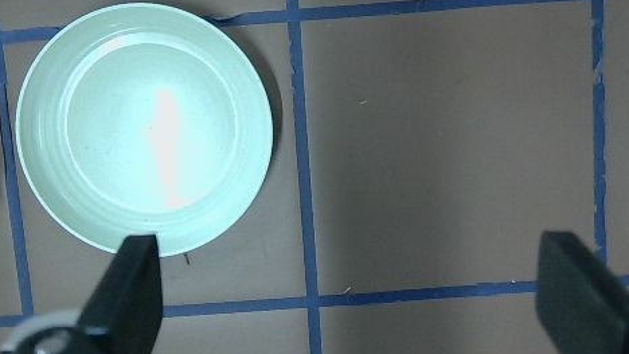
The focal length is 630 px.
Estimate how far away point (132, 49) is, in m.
0.494
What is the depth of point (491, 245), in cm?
51.5
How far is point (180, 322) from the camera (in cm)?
52.5
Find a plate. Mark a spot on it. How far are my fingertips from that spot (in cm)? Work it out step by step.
Where the fingertips would meet: pixel (348, 247), depth ~ 15.9 cm
Plate: pixel (147, 131), depth ~ 50.1 cm
Forward = object depth - fingertip depth = 50.1 - 15.9 = 34.2 cm
Right of the fingertips ~ -13.6 cm
Down from the fingertips ~ -1.0 cm
Distance = sqrt(forward**2 + right**2 + down**2) = sqrt(34.2**2 + (-13.6)**2 + (-1.0)**2) = 36.8 cm
